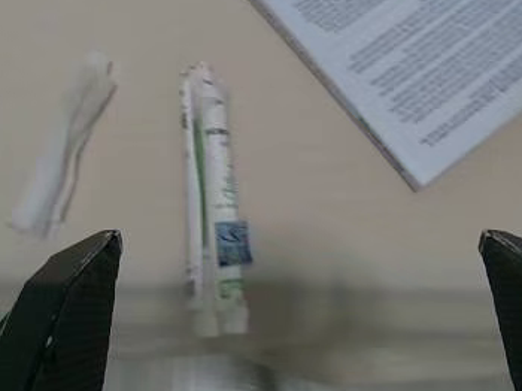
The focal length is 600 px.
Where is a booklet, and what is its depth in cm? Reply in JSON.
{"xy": [415, 0], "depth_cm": 36.4}
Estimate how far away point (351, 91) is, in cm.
35.1
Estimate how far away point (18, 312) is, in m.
0.081
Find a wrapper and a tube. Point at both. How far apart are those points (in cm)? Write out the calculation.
Wrapper: at (64, 146), depth: about 35.6 cm
Tube: at (211, 208), depth: about 33.4 cm
Difference across the image: about 9.4 cm
Depth difference = 35.6 - 33.4 = 2.2 cm
Total distance = sqrt(difference across the image^2 + depth difference^2) = sqrt(9.4^2 + 2.2^2) = 9.7 cm
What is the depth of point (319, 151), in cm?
34.9
